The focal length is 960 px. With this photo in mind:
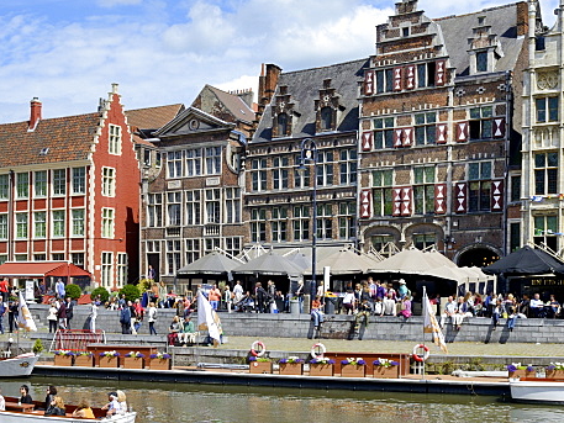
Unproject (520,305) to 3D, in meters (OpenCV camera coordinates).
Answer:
(9.46, 3.75, 39.30)

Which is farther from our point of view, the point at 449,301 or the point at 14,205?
the point at 14,205

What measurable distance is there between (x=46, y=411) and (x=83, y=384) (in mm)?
12661

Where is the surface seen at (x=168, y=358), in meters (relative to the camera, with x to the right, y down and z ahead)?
(-4.24, 5.49, 35.60)

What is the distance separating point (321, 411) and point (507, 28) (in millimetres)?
30983

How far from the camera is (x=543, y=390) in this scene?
2895 cm

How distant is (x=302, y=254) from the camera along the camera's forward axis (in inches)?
1826

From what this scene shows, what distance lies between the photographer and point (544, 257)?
128ft

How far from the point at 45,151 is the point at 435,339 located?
126 ft

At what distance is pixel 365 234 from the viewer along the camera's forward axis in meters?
53.1

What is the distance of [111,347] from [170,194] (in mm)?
24525

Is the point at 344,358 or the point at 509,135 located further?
the point at 509,135

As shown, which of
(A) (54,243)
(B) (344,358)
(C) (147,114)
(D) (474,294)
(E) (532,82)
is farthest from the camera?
(C) (147,114)

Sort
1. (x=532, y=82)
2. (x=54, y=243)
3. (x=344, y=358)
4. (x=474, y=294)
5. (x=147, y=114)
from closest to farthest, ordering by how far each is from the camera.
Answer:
(x=344, y=358) → (x=474, y=294) → (x=532, y=82) → (x=54, y=243) → (x=147, y=114)

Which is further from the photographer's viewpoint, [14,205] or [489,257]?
[14,205]

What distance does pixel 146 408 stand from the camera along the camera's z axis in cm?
2849

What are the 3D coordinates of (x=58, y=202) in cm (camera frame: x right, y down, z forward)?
(-1540, -59, 6515)

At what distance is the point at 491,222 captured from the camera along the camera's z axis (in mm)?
49209

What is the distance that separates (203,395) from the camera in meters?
31.8

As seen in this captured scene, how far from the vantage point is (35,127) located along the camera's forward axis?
68996 mm

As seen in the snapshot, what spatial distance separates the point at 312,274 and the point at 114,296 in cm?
1269

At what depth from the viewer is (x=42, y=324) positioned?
154ft

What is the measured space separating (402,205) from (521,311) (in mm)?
14219
